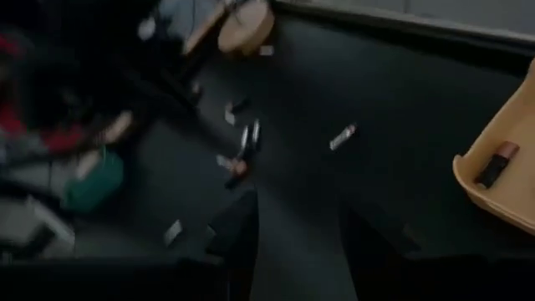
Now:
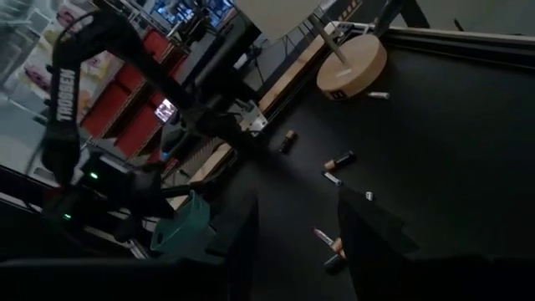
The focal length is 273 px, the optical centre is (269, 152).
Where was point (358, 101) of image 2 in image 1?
[251, 60]
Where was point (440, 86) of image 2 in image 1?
[308, 43]
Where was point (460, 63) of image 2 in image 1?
[321, 26]
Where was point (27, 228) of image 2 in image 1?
out of view
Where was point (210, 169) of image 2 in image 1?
[118, 130]
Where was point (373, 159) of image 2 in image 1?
[261, 101]
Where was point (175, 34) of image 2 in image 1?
out of view
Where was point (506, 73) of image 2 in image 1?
[346, 33]
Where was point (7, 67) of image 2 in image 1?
out of view
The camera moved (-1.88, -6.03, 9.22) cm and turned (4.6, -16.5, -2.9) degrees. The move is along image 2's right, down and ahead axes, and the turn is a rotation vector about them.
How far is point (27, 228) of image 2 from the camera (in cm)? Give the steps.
Same point in image 1: out of view, so can't triangulate
Estimated depth ≈ 238.3 cm
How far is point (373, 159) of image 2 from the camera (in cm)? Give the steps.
Same point in image 1: (261, 101)
Lens distortion: small
Corrected for the turn = (261, 101) rotated by (-4.6, 16.5, 2.9) degrees = (343, 124)
Parallax in y = 124 - 159 = -35 px
Pixels from centre = 124 - 152 = -28 px
Depth = (focal length × move down - pixels from centre × move ahead) / parallax = (273 × (-6.03) - (-28) × 9.22) / (-35) = (-1646.19 - (-258.16)) / (-35) = -1388.03 / (-35) = 39.7 cm
